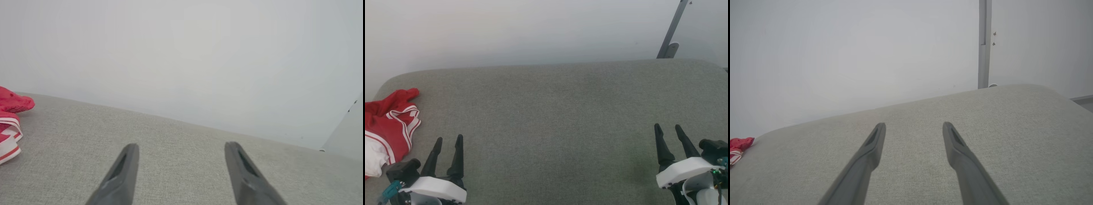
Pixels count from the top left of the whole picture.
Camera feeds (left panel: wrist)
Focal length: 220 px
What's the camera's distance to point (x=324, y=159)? It's 456 millimetres away.
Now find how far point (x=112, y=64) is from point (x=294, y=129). approx 605 millimetres
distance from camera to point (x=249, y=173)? Its depth is about 78 millimetres.
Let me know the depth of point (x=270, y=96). It's roughly 640 millimetres from the lens.
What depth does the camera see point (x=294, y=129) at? It's about 711 millimetres away.
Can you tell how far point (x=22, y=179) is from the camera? Point (x=22, y=179) sits about 235 millimetres away.
